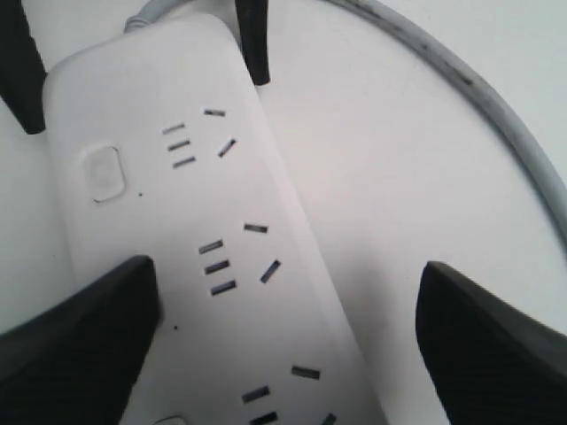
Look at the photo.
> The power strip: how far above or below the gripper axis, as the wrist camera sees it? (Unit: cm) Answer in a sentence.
That's 3.4 centimeters up, gripper frame.
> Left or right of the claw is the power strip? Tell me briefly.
Left.
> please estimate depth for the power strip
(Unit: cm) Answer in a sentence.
That's 12.6 centimeters.
